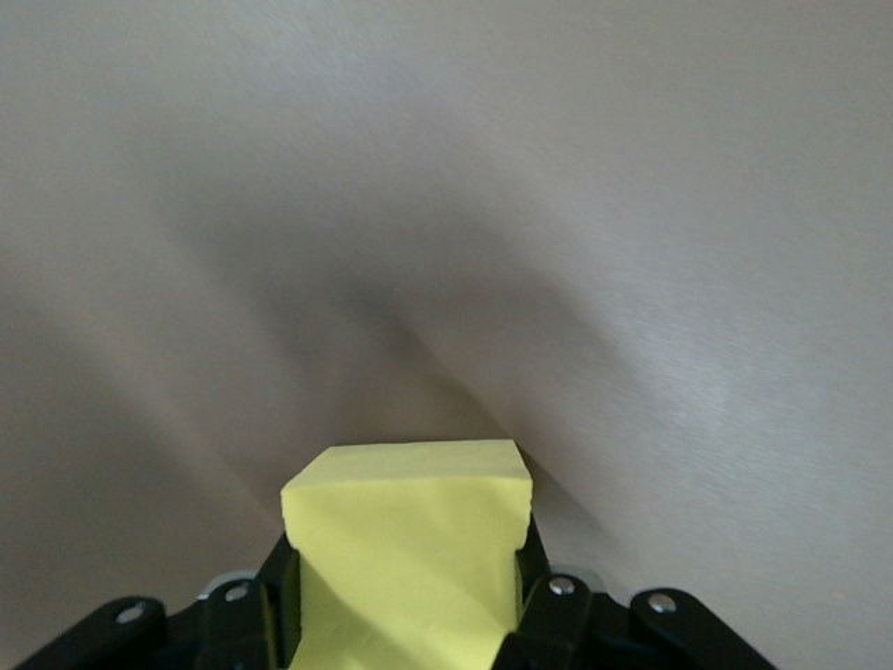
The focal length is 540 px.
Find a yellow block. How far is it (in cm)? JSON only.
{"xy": [408, 533], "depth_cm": 13.0}
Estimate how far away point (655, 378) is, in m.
0.17
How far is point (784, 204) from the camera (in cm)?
16.6
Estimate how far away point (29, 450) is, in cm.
21.4
